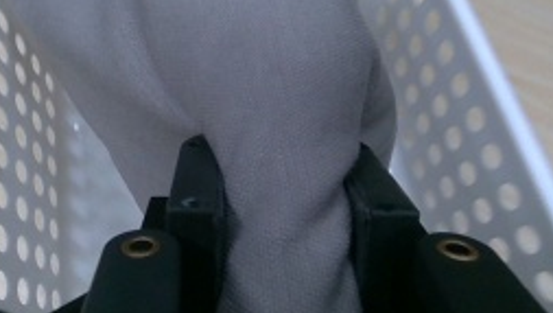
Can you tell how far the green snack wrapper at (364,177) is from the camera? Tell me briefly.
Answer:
There isn't a green snack wrapper in this view.
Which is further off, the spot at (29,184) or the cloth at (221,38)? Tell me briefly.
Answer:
I'd go with the spot at (29,184).
